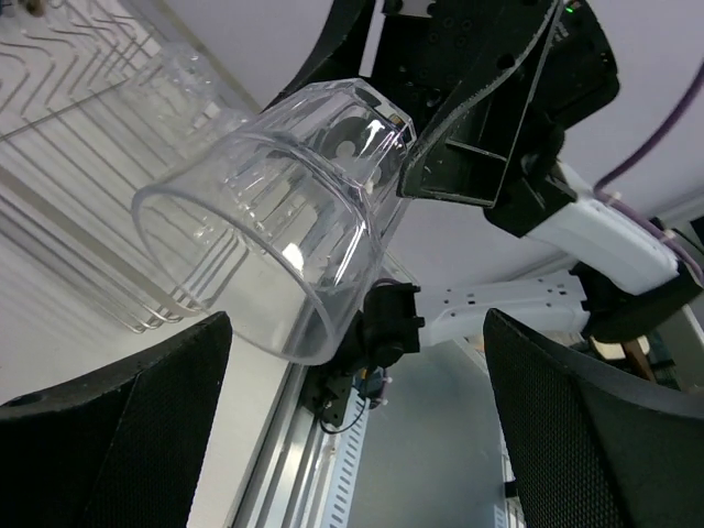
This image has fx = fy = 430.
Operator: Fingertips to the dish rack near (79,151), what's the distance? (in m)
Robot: 0.436 m
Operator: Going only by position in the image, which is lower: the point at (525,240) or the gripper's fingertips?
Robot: the gripper's fingertips
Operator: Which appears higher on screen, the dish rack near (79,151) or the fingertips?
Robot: the dish rack near (79,151)
